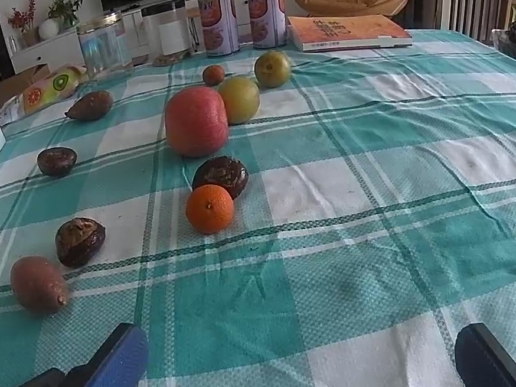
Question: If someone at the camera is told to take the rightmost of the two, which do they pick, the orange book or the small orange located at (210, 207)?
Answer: the orange book

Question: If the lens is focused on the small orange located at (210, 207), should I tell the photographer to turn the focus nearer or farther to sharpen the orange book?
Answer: farther

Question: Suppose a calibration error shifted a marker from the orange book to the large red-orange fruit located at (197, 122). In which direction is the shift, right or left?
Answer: left

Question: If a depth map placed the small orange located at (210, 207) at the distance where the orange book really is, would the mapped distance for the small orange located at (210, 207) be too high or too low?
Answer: too high

